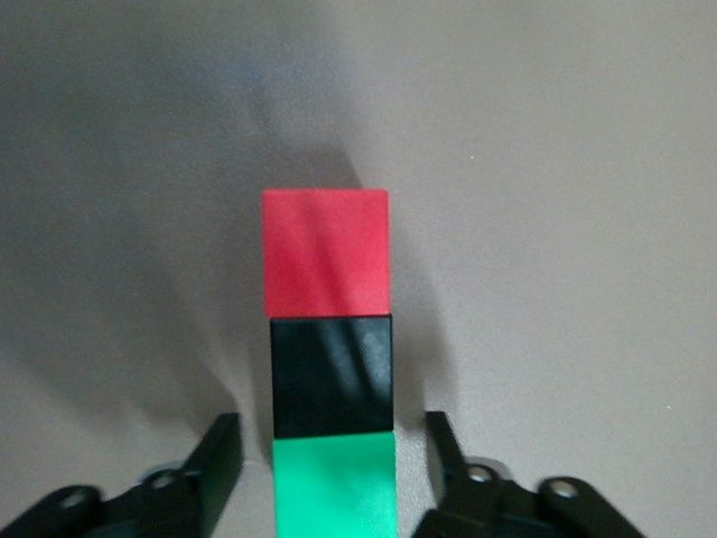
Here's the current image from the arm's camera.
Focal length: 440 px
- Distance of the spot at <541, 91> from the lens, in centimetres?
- 16.1 centimetres
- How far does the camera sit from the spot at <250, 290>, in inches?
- 5.9 inches
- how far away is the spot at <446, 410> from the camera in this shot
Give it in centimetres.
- 16.1 centimetres
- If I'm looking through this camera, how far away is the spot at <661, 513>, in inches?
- 6.9 inches
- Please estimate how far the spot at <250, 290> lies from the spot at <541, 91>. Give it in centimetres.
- 12.9 centimetres
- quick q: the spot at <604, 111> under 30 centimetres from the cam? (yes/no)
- yes
